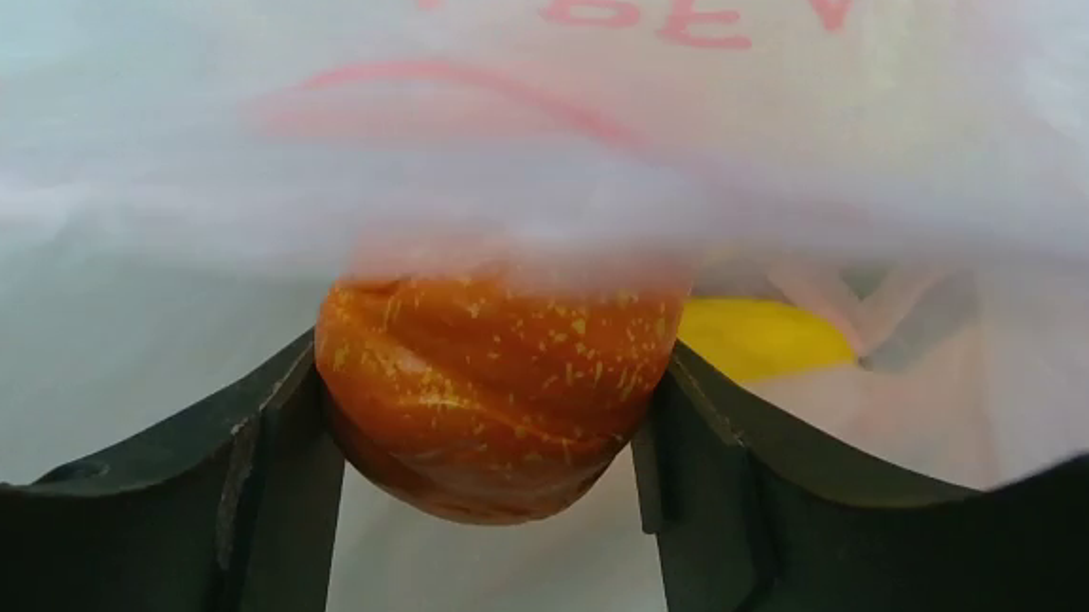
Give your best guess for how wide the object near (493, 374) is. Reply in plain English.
About 1.9in, judging by the image.
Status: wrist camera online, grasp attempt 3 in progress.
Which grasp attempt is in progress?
Attempt 3
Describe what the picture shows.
Two dark gripper jaws hold a shiny orange-brown object with yellow flecks, with a whitish translucent sheet bearing red markings above it and something yellow behind.
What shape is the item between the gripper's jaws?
Roughly round
